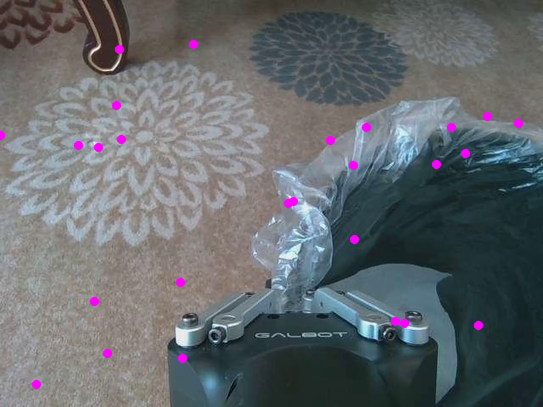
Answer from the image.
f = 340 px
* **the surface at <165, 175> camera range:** 57.1 centimeters
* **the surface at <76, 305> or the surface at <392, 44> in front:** the surface at <76, 305>
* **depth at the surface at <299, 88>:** 72.0 centimeters
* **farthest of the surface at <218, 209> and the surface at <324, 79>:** the surface at <324, 79>
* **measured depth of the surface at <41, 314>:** 43.6 centimeters
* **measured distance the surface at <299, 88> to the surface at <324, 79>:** 6.9 centimeters
